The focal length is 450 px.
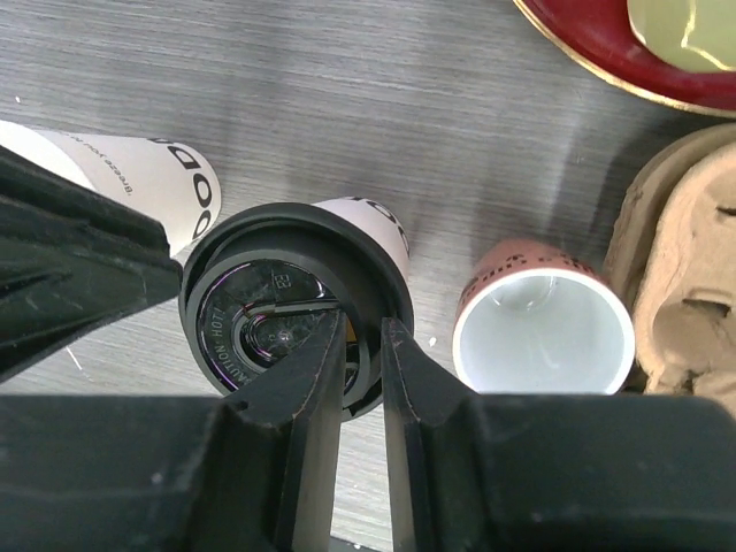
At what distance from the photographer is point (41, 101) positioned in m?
0.283

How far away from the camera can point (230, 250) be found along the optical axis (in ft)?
0.484

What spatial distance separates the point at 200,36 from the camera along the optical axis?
250 mm

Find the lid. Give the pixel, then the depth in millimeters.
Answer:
(265,322), 154 millimeters

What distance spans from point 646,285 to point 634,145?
0.296ft

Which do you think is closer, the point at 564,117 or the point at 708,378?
the point at 708,378

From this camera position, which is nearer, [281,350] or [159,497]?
[159,497]

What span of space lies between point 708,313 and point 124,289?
9.66 inches

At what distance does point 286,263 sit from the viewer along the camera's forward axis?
144mm

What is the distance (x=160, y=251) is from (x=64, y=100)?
209 millimetres

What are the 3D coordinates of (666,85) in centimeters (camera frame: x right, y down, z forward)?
(12.8, -8.2, 19.2)

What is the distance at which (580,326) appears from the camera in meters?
0.203

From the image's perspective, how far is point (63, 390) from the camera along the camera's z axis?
363mm

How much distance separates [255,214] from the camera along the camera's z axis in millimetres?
151

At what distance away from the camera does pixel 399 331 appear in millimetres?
125

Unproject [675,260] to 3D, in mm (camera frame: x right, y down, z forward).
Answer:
(115, -6, 167)

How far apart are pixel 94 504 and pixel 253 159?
0.842 feet

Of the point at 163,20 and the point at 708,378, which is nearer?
the point at 708,378
